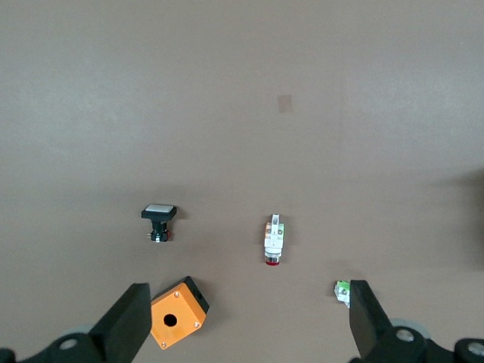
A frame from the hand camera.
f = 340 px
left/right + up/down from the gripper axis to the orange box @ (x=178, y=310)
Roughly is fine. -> It's 14 cm to the left and 20 cm down.
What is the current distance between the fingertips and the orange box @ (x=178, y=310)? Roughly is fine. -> 43 cm away.
